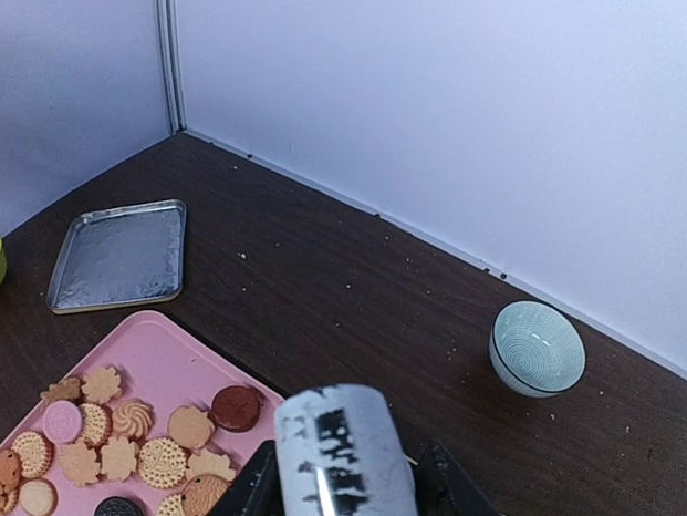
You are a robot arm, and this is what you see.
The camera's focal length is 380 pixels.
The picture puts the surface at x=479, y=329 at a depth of 41.8 cm.
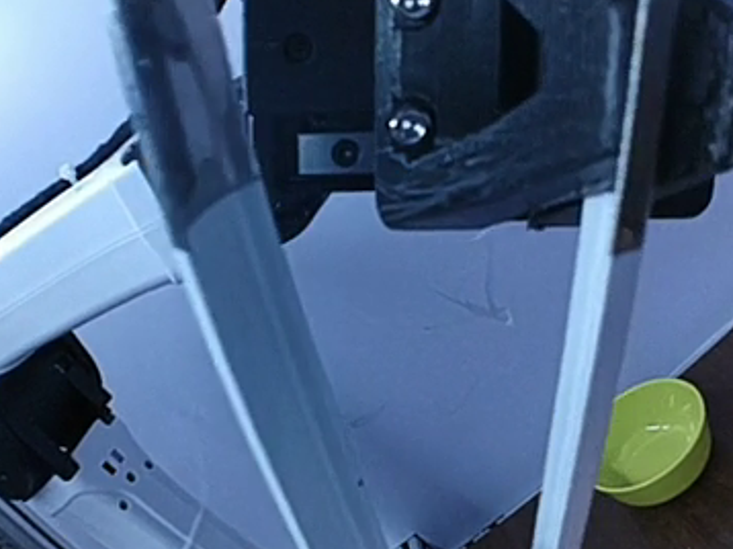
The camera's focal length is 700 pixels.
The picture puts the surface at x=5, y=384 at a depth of 34.1 cm.
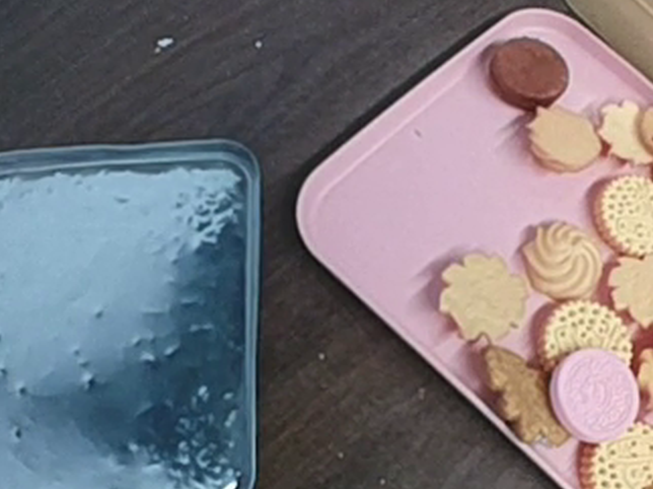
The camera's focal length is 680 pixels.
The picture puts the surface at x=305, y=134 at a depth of 36.3 cm.
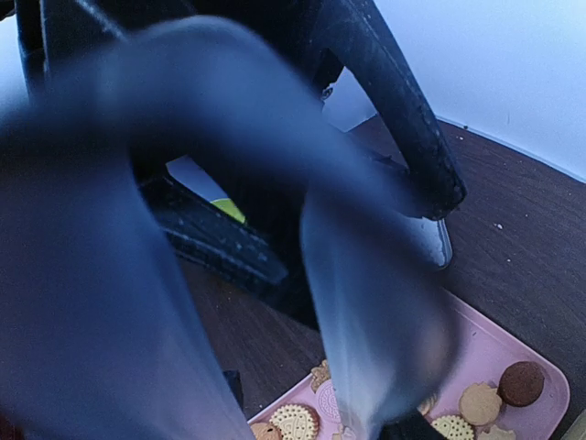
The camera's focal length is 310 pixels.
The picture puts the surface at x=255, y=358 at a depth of 32.8 cm.
